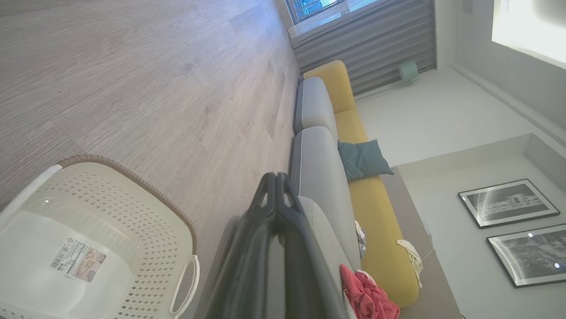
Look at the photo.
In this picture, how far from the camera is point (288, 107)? Point (288, 107) sits about 212.3 centimetres away.
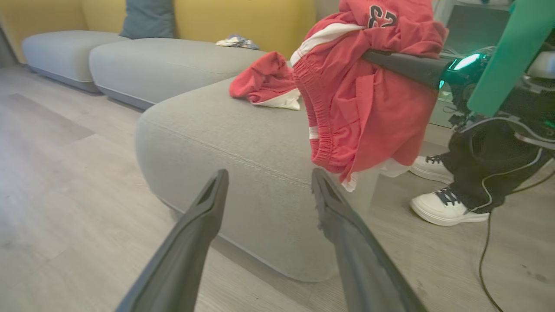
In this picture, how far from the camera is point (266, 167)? Point (266, 167) sits about 35.5 centimetres away.
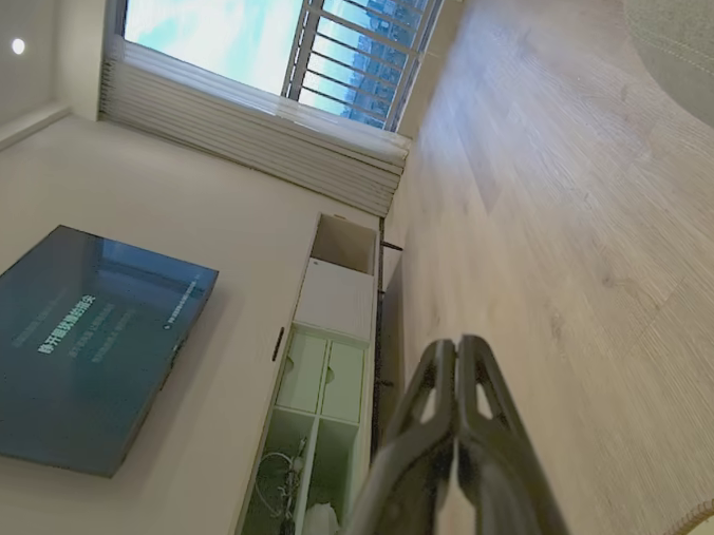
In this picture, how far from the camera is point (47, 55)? Point (47, 55) sits about 352.5 centimetres away.
